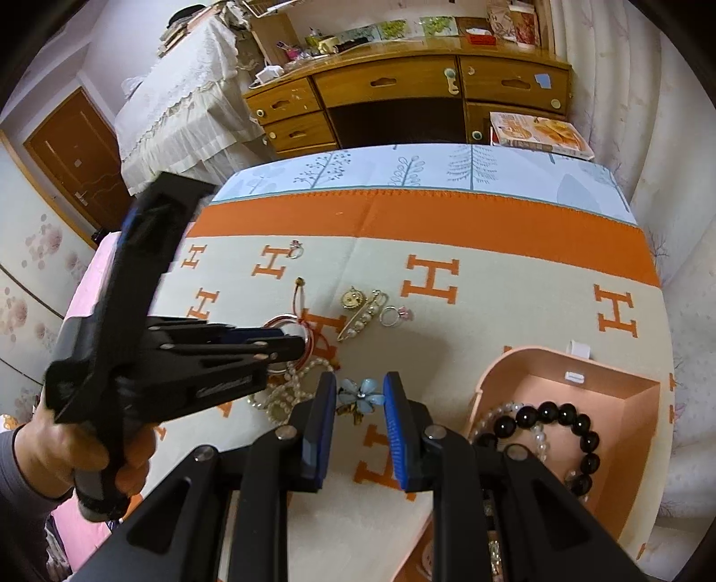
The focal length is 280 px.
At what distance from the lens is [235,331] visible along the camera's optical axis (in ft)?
0.620

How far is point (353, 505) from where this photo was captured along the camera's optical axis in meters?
0.156

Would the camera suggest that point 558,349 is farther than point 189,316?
No

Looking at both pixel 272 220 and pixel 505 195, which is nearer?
pixel 505 195

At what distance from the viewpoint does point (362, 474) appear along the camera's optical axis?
167mm

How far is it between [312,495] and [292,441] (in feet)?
0.442

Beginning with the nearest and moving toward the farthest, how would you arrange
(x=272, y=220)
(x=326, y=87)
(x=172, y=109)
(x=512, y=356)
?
1. (x=512, y=356)
2. (x=272, y=220)
3. (x=326, y=87)
4. (x=172, y=109)

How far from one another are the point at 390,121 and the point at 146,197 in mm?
1120

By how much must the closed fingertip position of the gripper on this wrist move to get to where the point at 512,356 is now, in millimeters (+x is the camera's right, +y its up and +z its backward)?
(84, 10, -4)

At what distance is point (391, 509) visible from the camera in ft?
0.487

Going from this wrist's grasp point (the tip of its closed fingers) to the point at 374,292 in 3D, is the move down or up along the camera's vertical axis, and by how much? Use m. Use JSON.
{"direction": "up", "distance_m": 0.051}

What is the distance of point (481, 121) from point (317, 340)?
0.869 meters

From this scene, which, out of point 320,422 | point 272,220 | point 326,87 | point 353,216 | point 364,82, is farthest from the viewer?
point 326,87

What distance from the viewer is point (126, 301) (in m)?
0.080

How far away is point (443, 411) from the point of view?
0.567 ft

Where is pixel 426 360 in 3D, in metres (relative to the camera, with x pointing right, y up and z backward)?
(0.050, -0.038, -0.194)

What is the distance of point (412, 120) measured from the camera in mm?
848

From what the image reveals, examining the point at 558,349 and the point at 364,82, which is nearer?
the point at 558,349

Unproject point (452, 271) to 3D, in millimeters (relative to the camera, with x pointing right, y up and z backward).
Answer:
(80, 31, -222)

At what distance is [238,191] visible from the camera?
0.420 m

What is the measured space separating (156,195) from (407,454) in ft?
0.428

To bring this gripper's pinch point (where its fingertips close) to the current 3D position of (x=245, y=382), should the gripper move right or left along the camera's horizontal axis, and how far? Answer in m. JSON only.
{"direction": "left", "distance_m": 0.057}

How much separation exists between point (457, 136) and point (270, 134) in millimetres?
779

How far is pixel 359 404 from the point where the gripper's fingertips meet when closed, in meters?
0.012

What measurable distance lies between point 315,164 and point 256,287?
0.757ft

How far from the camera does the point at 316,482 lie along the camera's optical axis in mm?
66

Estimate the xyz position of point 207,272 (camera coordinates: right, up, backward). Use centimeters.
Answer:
(-20.5, 4.9, -32.9)
